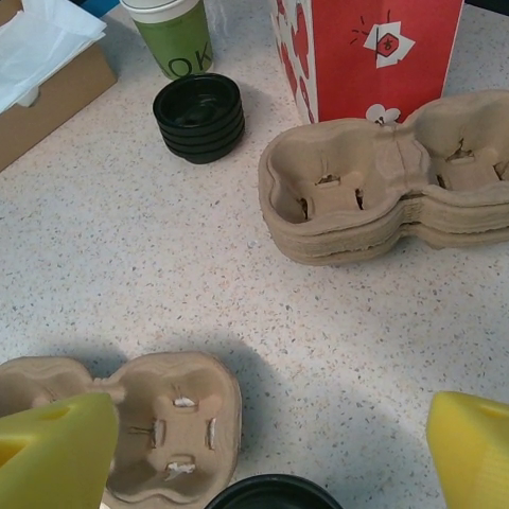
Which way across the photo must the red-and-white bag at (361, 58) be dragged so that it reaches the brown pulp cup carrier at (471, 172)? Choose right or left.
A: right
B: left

A: right

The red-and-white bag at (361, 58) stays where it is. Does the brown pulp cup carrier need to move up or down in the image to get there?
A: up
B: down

A: up

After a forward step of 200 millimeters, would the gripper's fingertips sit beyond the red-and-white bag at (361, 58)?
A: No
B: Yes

A: No

